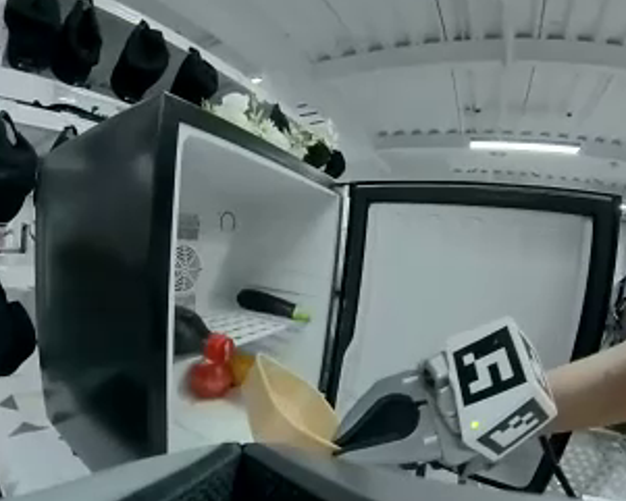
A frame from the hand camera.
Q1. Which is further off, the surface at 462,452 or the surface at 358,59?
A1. surface at 358,59

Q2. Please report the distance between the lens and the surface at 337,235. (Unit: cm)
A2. 59.0

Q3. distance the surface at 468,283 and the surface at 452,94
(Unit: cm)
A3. 345.3

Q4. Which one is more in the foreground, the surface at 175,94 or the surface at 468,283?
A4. surface at 468,283

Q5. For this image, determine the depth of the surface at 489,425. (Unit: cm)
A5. 19.9

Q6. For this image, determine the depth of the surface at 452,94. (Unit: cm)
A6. 320.8

